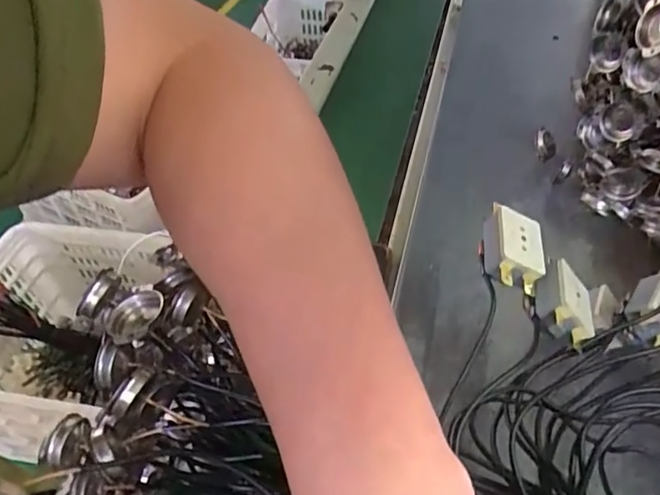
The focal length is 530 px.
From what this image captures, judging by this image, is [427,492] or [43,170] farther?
[43,170]

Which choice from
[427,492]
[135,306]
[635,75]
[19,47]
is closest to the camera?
[427,492]

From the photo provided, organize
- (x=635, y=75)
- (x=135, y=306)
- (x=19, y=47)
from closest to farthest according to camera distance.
(x=19, y=47) < (x=135, y=306) < (x=635, y=75)

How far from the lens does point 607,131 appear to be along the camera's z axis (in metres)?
0.38

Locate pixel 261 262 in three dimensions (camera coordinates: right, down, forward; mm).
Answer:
(-26, 6, 209)

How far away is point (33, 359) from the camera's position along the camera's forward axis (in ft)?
3.33

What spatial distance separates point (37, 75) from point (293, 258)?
11.3 centimetres

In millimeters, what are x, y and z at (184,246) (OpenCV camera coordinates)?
(-60, 0, 228)

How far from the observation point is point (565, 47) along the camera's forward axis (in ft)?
2.33

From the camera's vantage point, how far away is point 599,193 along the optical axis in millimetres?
382

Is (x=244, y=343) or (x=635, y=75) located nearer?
(x=244, y=343)

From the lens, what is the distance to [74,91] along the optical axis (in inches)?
8.09

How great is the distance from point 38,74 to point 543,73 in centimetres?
73.1

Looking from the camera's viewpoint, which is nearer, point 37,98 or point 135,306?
point 37,98

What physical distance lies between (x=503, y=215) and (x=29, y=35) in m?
0.23

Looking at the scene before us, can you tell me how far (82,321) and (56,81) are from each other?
3.410ft

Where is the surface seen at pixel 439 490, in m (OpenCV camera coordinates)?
(0.034, 0.075, 0.161)

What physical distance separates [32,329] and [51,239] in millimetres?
201

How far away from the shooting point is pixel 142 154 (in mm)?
239

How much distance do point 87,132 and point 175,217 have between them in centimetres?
4.6

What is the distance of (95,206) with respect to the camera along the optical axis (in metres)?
1.12

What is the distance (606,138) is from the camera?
0.39 metres

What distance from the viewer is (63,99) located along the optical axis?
8.05 inches
